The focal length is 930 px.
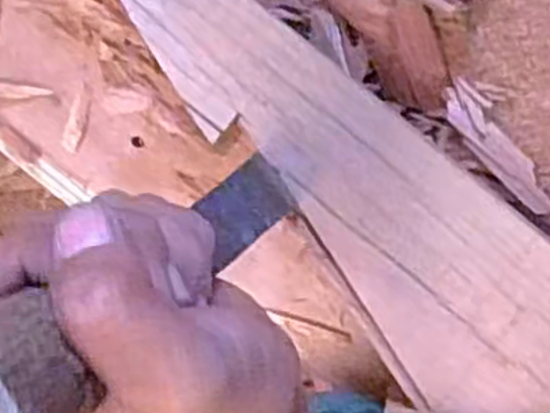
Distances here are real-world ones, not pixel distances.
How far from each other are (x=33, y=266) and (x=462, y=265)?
0.23 metres

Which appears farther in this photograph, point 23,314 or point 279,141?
point 279,141

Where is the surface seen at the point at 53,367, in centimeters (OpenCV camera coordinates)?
(-4.8, 3.5, 20.5)

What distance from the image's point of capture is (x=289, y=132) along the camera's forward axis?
16.39 inches

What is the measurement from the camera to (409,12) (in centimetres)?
45.0

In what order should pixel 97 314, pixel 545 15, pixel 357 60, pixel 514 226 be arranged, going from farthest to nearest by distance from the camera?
pixel 357 60, pixel 545 15, pixel 514 226, pixel 97 314

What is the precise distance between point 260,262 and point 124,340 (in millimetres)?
289

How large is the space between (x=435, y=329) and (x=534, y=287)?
0.154 feet

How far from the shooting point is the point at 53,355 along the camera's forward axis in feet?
0.68

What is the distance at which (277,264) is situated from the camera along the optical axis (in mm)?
491

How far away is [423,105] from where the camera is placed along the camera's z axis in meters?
0.49

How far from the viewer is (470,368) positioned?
1.346 ft

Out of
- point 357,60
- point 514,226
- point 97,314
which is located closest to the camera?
point 97,314

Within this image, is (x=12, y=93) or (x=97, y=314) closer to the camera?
(x=97, y=314)

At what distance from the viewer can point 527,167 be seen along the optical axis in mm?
451

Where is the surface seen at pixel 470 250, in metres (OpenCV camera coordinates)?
(0.085, 0.019, 0.404)

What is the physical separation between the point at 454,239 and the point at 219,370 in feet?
0.67

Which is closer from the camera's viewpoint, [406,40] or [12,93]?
[406,40]

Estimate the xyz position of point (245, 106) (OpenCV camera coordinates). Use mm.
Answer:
(-13, -45, 418)

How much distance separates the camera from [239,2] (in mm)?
420

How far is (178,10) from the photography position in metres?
0.42

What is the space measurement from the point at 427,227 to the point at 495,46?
110mm

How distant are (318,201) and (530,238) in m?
0.09
